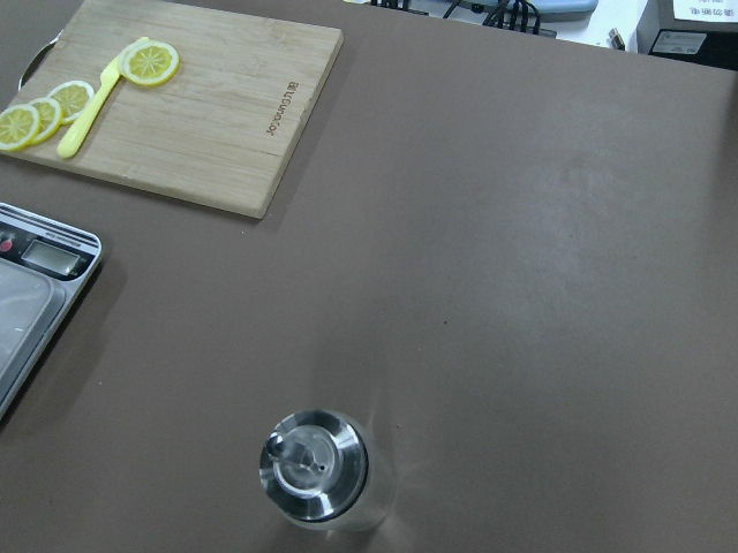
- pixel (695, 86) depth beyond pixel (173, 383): 73mm
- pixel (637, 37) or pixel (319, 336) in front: pixel (319, 336)
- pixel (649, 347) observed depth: 427mm
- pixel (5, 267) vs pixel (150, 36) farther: pixel (150, 36)
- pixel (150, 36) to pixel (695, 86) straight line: 583mm
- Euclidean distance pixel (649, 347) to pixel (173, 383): 393mm
